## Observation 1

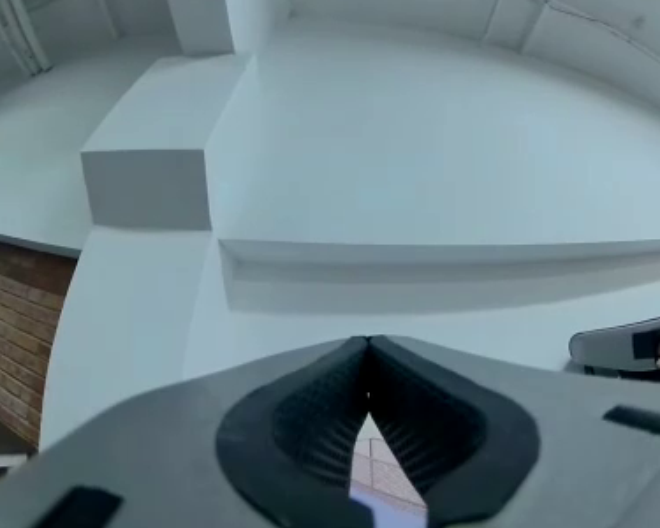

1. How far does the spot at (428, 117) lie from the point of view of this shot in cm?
~89.5 centimeters
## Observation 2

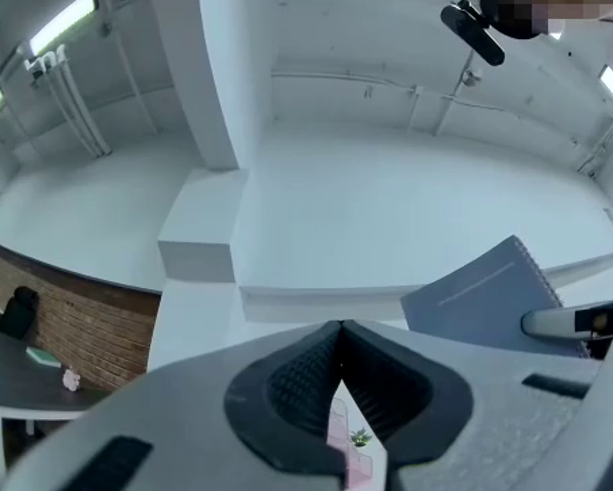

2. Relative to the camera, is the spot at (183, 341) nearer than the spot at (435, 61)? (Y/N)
Y
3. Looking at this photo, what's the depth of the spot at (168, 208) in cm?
~138.9 centimeters
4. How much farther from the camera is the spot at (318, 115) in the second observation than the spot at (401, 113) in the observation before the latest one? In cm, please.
88.7 centimeters
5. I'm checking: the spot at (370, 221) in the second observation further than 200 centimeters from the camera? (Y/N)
N
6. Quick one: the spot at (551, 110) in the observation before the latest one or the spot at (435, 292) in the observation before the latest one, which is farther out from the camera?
the spot at (551, 110) in the observation before the latest one
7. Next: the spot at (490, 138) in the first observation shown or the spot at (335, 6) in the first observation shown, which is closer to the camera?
the spot at (490, 138) in the first observation shown
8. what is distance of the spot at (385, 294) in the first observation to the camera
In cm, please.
~79.5 centimeters
